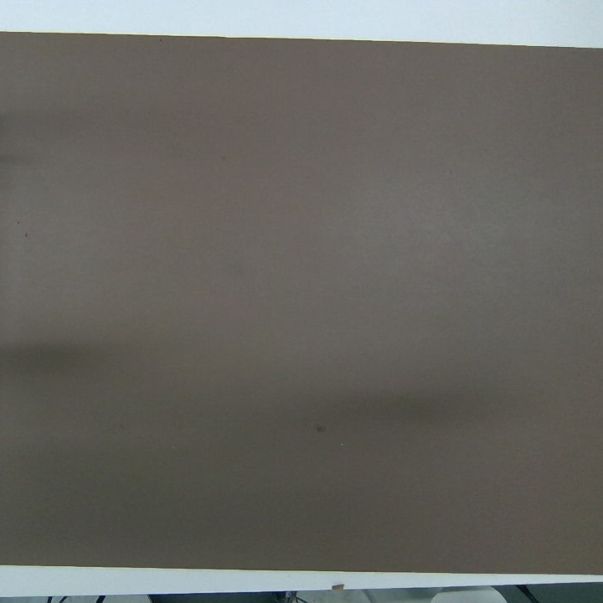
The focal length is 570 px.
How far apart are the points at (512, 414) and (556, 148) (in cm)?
41.3
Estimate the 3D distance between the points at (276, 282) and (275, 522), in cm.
34.8
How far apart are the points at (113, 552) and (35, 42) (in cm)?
77.5
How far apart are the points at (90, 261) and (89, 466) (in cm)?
30.1
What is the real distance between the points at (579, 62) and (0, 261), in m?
0.939
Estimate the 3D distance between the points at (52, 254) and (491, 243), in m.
0.657
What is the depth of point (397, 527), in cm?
82.6
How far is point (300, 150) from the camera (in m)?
0.875
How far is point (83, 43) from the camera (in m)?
0.881
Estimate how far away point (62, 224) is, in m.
0.859
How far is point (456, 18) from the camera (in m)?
0.893
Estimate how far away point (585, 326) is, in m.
0.848
